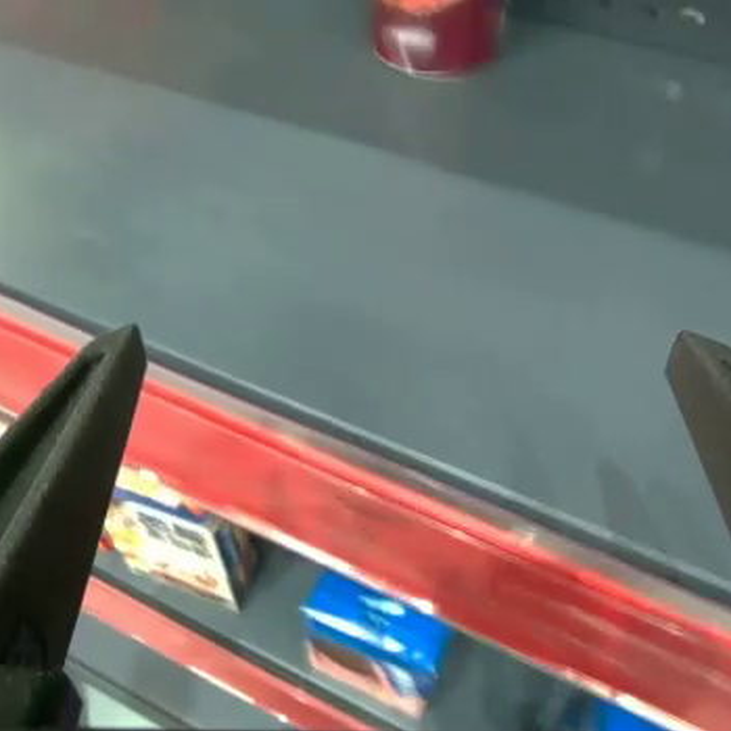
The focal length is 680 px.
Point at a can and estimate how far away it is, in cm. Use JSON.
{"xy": [437, 30], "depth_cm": 33.4}
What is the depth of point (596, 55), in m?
0.347
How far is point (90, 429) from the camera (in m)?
0.097
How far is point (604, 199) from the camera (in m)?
0.281
